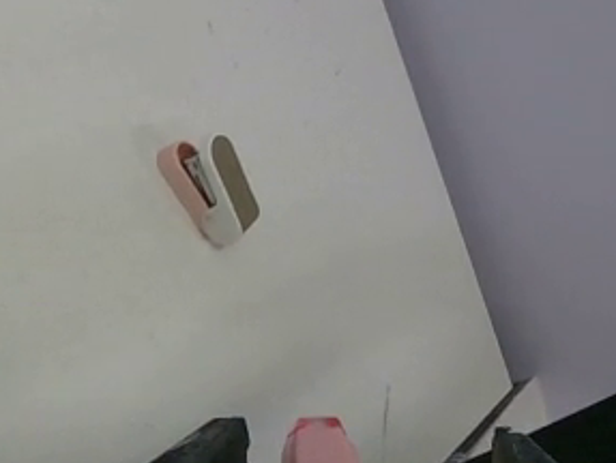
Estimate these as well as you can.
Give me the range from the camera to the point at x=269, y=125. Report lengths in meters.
0.620
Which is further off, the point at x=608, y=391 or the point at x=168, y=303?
point at x=608, y=391
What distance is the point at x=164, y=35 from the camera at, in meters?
0.559
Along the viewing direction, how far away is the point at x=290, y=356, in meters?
0.566
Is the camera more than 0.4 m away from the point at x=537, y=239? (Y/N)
Y
